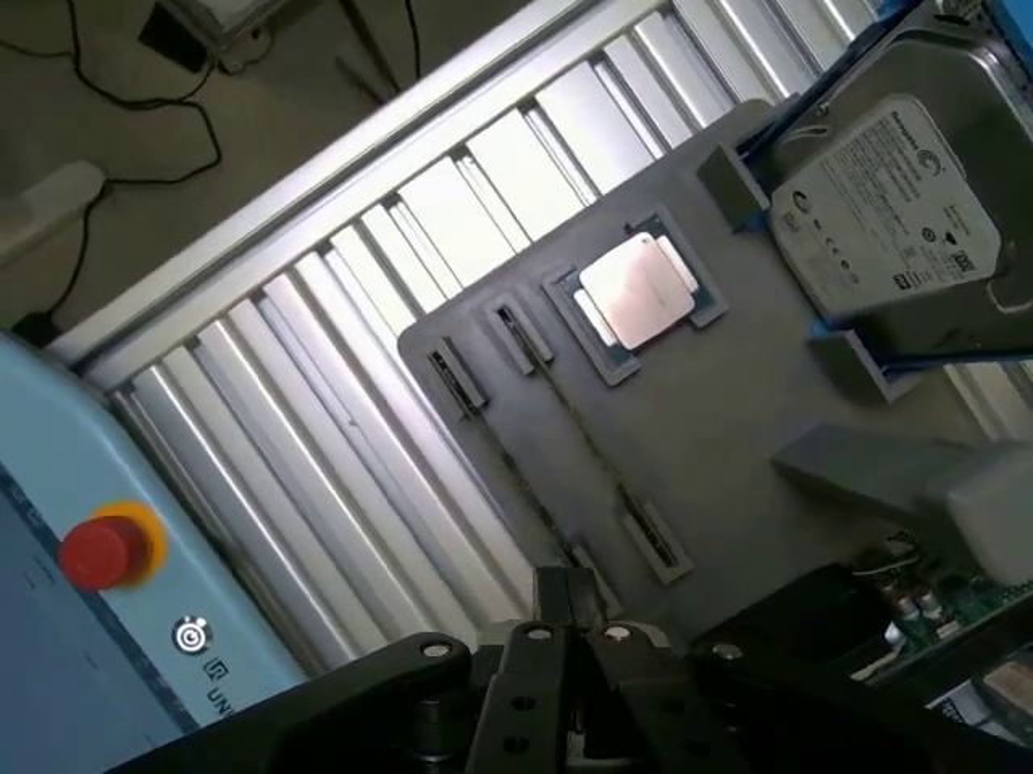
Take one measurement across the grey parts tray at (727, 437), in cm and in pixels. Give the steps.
True size ≈ 17.0 cm
Edge pixels: (506, 517), (813, 317)
Size in pixels = √((813 - 506)² + (517 - 317)²) = 366 px
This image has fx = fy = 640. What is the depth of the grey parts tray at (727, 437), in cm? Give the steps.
Distance = focal length × true size / size in pixels = 640 × 17.0 / 366 = 29.7 cm
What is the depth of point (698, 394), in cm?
29.5
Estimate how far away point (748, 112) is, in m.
0.29
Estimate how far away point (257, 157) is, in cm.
115.7
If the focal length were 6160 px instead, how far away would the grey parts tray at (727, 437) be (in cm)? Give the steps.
Distance = focal length × true size / size in pixels = 6160 × 17.0 / 366 = 286.1 cm
